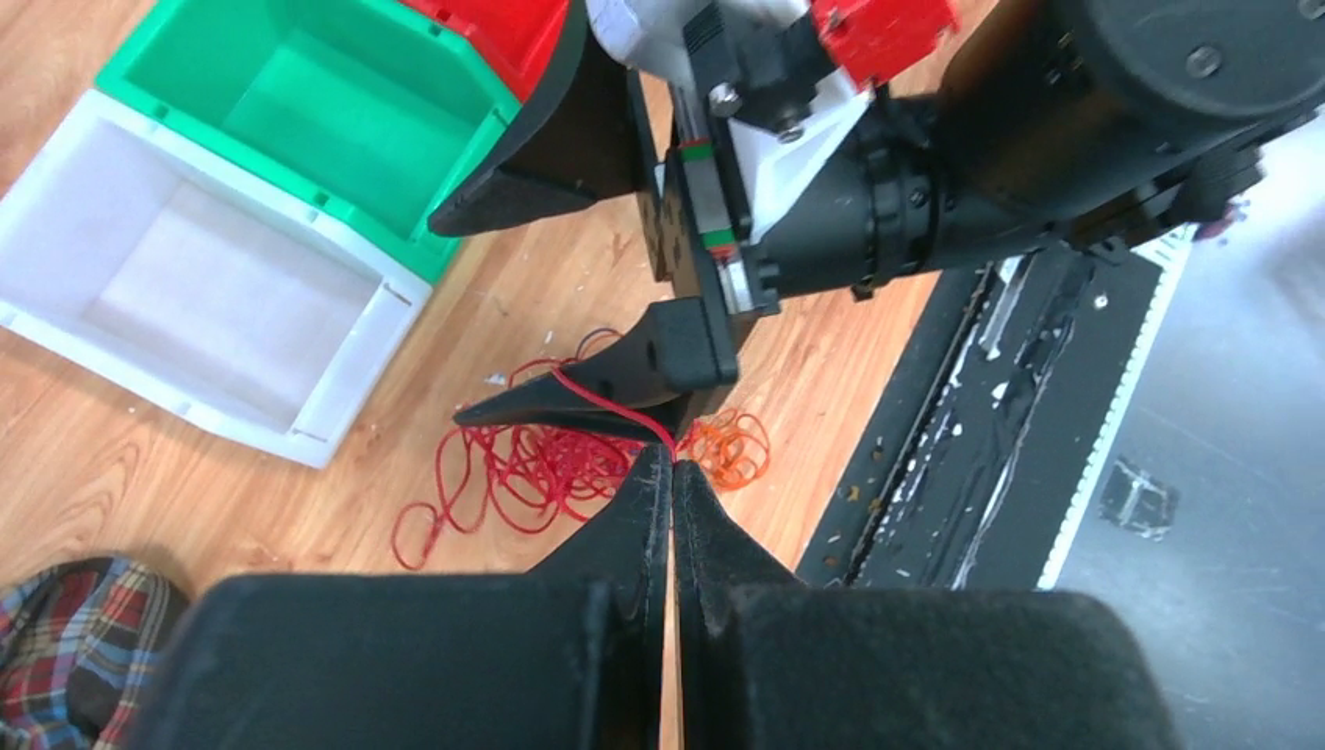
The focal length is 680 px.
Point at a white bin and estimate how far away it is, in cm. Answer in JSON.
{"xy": [186, 280], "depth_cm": 40.0}
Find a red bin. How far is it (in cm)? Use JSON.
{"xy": [513, 55], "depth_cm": 42.2}
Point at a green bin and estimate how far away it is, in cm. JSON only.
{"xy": [328, 92], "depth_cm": 42.7}
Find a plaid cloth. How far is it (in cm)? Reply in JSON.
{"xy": [89, 617], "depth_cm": 34.6}
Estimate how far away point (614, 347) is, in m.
0.185
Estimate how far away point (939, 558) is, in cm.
45.0
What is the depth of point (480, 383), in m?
0.421
